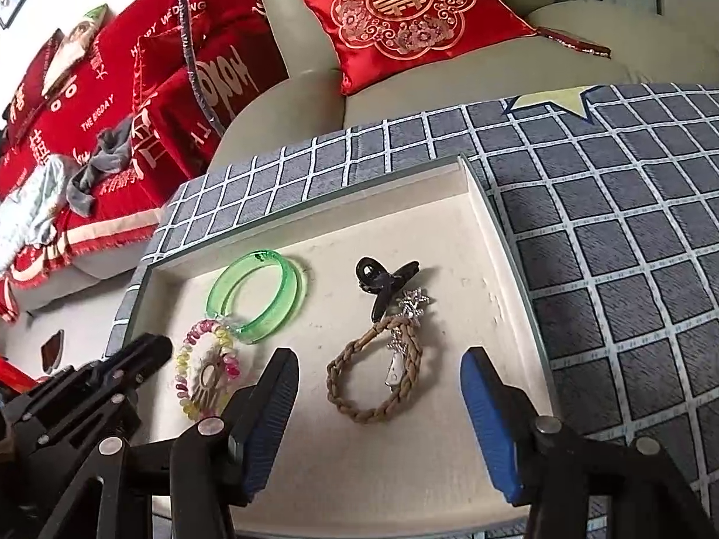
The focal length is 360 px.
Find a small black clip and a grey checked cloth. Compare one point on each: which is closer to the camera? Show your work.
Small black clip: at (375, 279), depth ≈ 21.0 cm
Grey checked cloth: at (678, 239), depth ≈ 17.0 cm
Depths: 17.0 < 21.0
Closer to the camera: grey checked cloth
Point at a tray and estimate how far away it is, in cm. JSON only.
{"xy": [408, 477], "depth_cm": 15.4}
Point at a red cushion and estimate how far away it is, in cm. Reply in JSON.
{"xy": [402, 10], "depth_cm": 59.5}
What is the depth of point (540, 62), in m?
0.48
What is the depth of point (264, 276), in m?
0.27
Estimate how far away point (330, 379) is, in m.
0.19
